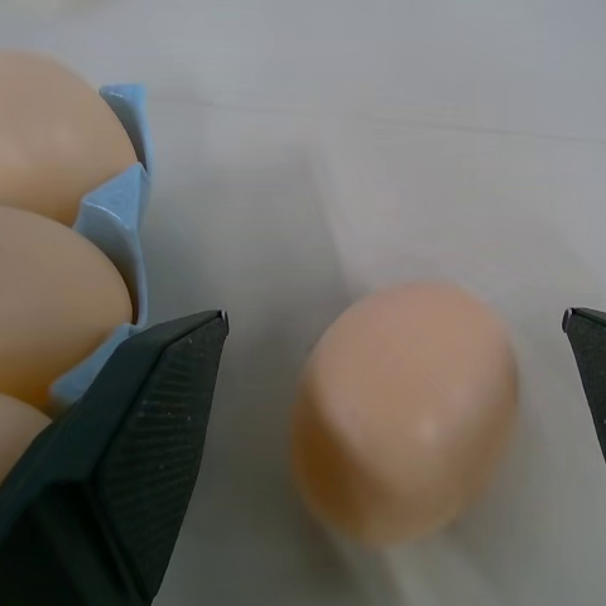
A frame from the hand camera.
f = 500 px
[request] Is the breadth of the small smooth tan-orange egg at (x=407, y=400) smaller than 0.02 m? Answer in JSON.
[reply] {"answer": false}
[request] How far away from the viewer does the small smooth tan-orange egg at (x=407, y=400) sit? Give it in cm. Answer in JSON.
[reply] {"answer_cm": 8.0}
